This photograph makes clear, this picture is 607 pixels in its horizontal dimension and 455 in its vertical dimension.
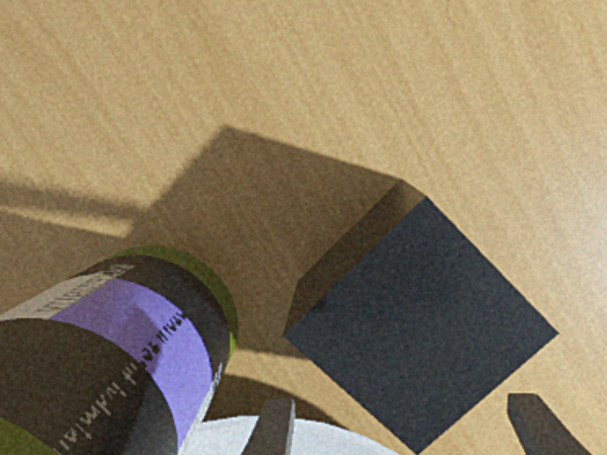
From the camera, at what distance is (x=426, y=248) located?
12.6 centimetres

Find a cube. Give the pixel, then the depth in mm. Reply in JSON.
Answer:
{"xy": [413, 318], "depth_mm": 129}

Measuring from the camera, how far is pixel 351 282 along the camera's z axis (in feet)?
0.42

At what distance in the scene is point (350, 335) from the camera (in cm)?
13.1

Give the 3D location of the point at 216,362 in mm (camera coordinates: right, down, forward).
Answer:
(-25, 40, 151)

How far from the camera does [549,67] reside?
0.16 m

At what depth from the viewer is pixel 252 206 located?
178mm

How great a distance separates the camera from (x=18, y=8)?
172mm

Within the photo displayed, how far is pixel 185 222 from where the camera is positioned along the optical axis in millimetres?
180

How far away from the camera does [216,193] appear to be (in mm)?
178

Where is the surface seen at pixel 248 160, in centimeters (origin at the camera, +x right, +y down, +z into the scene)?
(-1.8, -2.1, 17.6)
